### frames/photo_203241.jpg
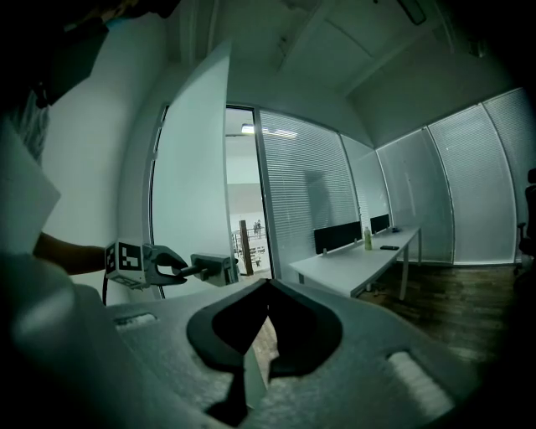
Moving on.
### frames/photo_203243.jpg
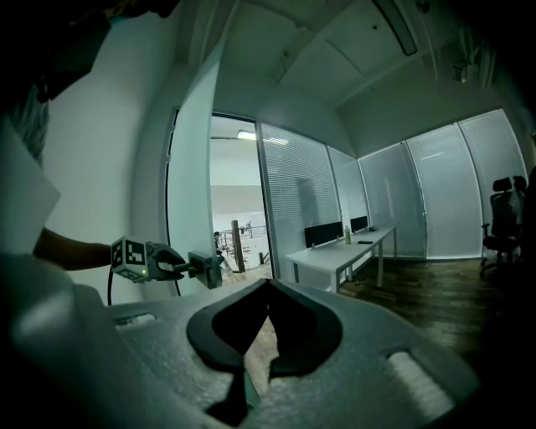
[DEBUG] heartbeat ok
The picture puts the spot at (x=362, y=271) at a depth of 1.92 m.
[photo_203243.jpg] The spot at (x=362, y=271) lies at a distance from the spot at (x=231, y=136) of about 4.18 m.
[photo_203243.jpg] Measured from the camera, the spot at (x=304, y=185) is 1.53 m away.
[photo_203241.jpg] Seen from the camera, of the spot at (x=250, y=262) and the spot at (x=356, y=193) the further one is the spot at (x=250, y=262).
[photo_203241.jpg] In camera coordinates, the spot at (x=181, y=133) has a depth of 0.83 m.
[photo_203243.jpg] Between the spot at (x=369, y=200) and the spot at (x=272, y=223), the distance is 2.41 m.
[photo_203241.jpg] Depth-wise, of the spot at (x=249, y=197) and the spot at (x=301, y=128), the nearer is the spot at (x=301, y=128).
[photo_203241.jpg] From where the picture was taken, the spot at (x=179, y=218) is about 0.79 m away.
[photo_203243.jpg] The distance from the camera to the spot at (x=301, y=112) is 1.66 m.
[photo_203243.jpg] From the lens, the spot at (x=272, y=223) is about 1.25 m away.
